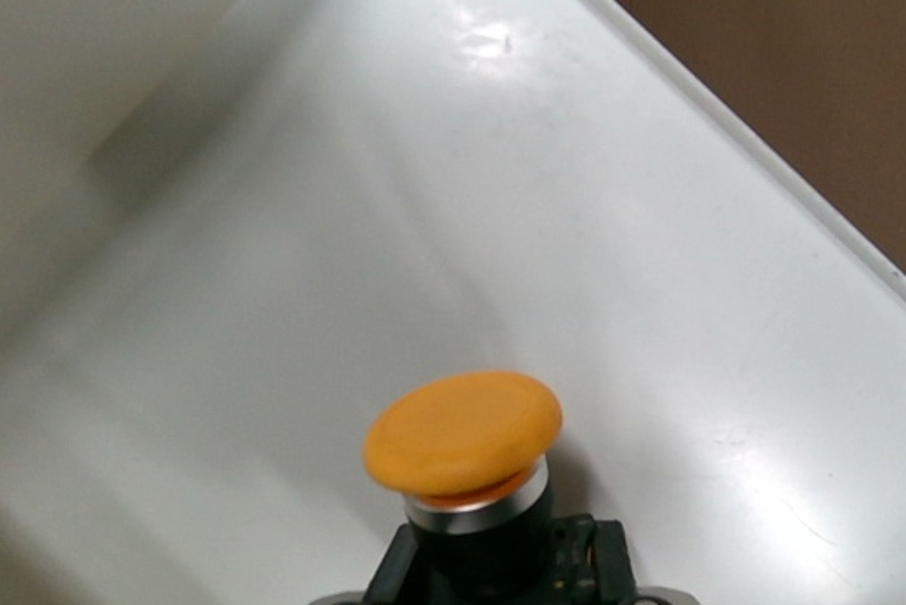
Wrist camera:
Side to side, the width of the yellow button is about 4.0 centimetres.
